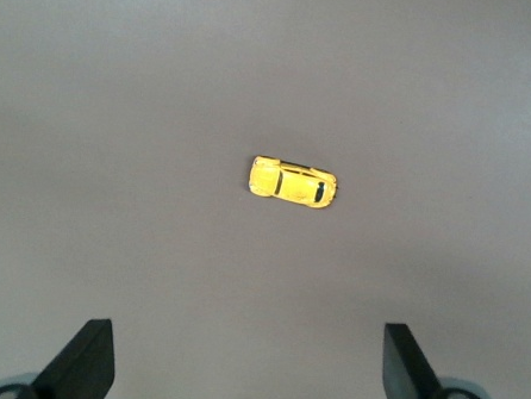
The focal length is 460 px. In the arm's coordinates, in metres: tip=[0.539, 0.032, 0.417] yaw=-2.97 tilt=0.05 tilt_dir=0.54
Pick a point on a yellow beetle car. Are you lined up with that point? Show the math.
Yellow beetle car: pixel (297, 184)
Where the gripper would land: (284, 171)
Error right in the image ~ 0.015 m
Error up in the image ~ -0.015 m
Image right, in the arm's axes = (cos(yaw), sin(yaw)) = (cos(-2.97), sin(-2.97)) = (-0.985, -0.171)
Image up, in the arm's axes = (-sin(yaw), cos(yaw)) = (0.171, -0.985)
Move = error right * image right + error up * image up = 0.015 * (-0.985, -0.171) + (-0.015) * (0.171, -0.985) = (-0.017, 0.012) m
Goal = tip + move = (0.539, 0.032) + (-0.017, 0.012) = (0.522, 0.044) m
Distance to move = sqrt((-0.017)**2 + 0.012**2) = 0.021 m
Lined up (within 0.02 m)? 0.021 >= 0.02, so no
